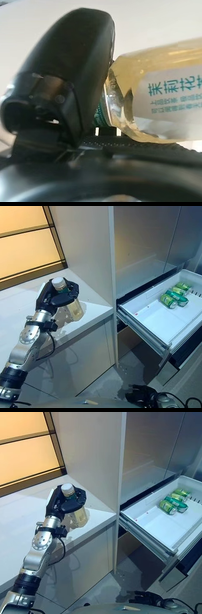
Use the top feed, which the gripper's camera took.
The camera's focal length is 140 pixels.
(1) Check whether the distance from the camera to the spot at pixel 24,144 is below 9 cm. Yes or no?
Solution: yes
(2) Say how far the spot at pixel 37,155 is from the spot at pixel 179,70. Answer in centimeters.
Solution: around 7.6 cm
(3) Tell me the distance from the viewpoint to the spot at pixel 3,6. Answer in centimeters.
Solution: around 25.2 cm
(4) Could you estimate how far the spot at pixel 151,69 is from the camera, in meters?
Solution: around 0.074 m
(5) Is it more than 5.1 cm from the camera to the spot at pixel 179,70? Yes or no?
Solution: yes
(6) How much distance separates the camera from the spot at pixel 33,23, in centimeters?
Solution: around 26.5 cm
